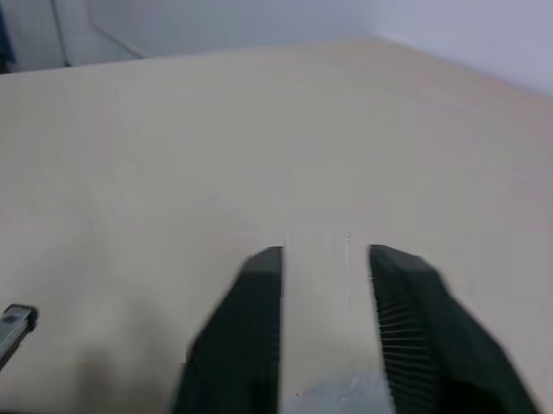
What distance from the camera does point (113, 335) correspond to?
215 millimetres

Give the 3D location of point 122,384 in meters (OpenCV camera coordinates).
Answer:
(-0.074, 0.086, 0.193)

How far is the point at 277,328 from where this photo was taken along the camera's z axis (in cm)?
7.2

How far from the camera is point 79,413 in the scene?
7.04 inches

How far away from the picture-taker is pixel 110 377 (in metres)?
0.196

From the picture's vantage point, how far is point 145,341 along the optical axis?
214mm

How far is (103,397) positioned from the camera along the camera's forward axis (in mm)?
187

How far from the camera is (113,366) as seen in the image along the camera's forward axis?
7.89 inches

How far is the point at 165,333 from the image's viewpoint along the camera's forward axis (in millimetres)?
219

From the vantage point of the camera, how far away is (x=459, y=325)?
0.219 ft
